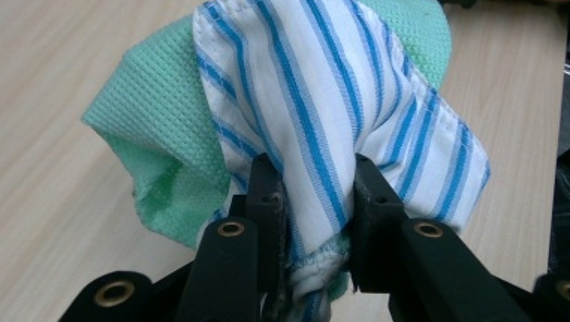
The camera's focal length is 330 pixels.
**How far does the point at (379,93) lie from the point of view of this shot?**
0.095 meters.

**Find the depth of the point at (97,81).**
0.248 meters.

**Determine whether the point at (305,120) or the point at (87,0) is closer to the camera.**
The point at (305,120).

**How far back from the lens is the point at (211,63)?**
0.098 meters.

